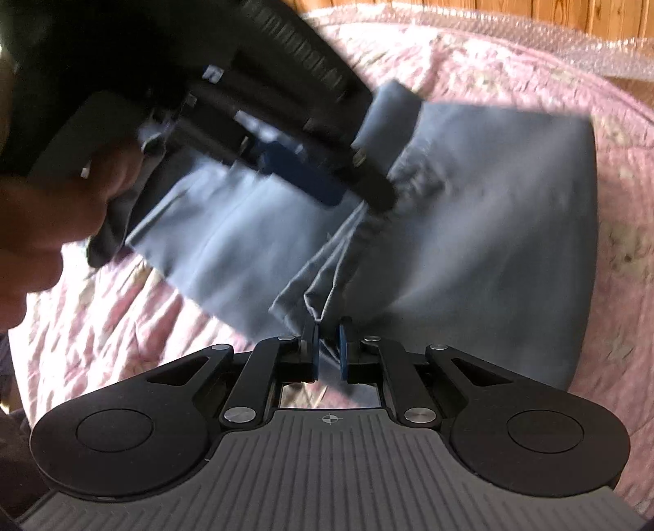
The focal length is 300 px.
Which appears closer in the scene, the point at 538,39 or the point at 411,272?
the point at 411,272

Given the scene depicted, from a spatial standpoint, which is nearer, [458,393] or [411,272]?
[458,393]

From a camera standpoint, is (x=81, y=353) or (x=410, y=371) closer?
(x=410, y=371)

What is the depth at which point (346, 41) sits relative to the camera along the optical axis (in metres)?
0.416

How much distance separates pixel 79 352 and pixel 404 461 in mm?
276

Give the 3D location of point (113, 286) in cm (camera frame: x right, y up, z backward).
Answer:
(-19.2, -2.7, -21.5)

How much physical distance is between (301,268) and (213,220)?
106mm

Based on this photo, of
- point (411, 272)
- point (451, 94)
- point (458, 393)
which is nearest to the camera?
point (458, 393)

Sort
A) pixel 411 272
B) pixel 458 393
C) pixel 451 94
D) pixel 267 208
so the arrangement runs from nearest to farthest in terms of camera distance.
pixel 458 393 < pixel 411 272 < pixel 267 208 < pixel 451 94

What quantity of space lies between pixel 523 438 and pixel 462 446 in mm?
14

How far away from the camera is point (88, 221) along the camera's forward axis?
0.077 m

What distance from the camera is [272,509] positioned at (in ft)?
0.110

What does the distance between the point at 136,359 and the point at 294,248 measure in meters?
0.139

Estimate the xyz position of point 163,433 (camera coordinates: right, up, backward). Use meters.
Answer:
(-0.034, -0.036, -0.046)

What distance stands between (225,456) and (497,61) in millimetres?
467

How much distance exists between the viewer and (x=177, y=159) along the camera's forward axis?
0.922 ft

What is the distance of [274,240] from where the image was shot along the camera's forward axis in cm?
18.1

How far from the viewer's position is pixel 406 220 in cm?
16.3

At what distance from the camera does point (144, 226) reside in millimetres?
228

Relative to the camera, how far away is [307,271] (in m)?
0.150

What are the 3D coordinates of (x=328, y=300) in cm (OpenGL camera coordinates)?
(-0.2, -2.0, -13.8)

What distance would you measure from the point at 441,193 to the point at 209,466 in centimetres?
17.2

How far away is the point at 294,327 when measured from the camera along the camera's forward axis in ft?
0.454
